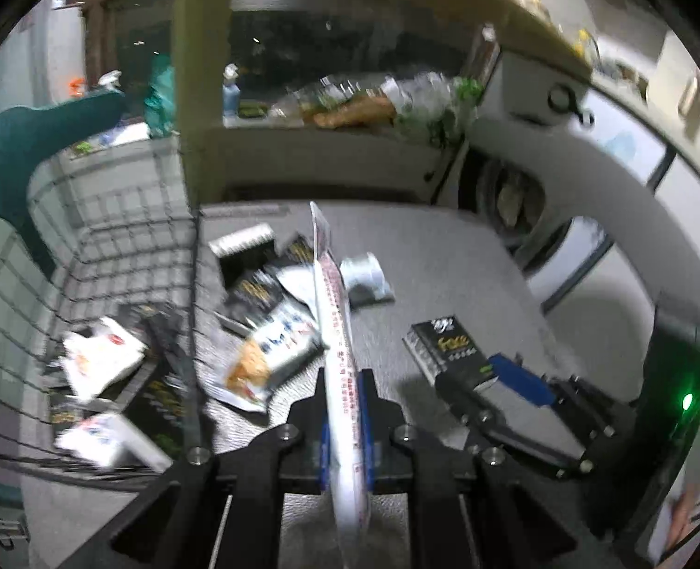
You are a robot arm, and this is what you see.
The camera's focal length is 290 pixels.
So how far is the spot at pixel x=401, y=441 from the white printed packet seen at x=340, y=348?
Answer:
4.2 centimetres
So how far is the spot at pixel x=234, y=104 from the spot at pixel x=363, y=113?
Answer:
41.2 centimetres
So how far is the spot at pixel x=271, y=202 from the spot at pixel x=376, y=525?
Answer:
38.4 centimetres
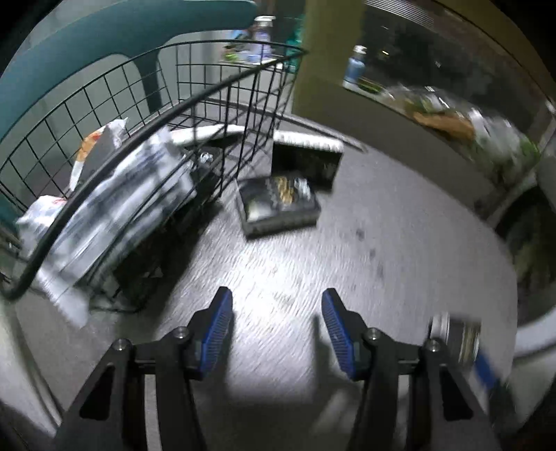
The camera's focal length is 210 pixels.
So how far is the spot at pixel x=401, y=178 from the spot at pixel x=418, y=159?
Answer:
59.2 centimetres
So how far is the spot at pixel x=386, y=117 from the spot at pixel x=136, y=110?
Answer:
93.2 centimetres
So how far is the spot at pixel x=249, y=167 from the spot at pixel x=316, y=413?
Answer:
23.2 centimetres
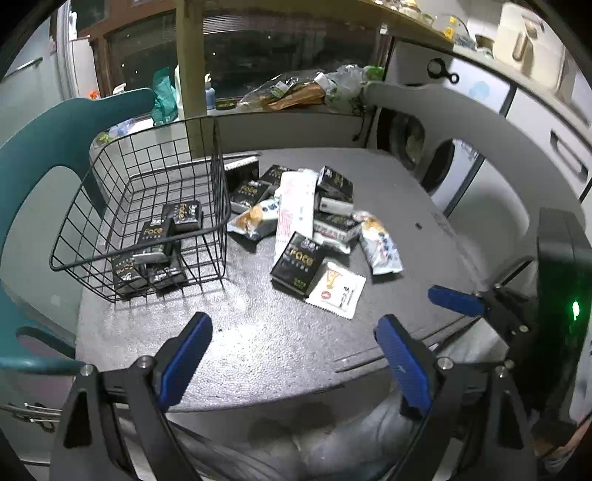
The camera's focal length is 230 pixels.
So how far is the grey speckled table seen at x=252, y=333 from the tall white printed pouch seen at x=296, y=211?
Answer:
16.7 centimetres
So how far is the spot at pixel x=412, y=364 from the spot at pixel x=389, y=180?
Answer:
45.5 centimetres
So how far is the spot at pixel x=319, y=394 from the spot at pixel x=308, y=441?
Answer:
16.4 centimetres
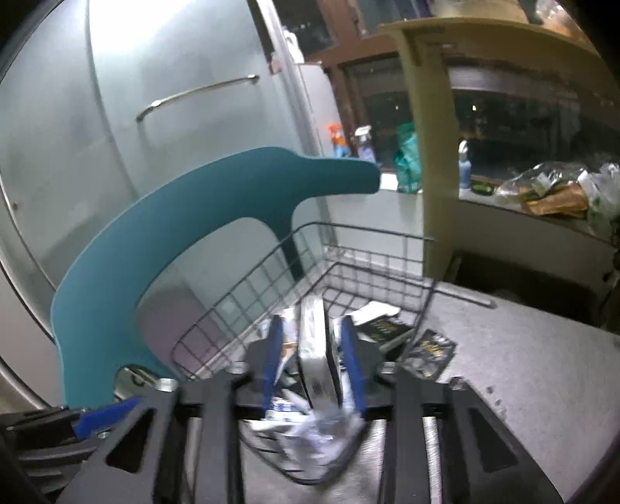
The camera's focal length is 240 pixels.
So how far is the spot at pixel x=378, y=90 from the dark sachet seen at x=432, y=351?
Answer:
101.4 centimetres
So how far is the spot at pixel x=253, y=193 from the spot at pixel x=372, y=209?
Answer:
69.0 centimetres
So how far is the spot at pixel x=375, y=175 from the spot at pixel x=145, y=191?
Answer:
61.7 centimetres
